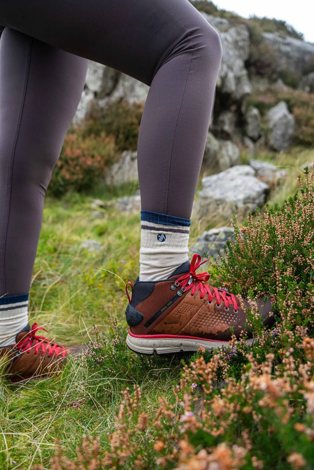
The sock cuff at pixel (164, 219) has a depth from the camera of 82 cm.
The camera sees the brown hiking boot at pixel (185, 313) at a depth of 88 cm.
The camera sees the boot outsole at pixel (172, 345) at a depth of 89 cm.
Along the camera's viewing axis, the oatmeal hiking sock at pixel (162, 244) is 83 cm out.
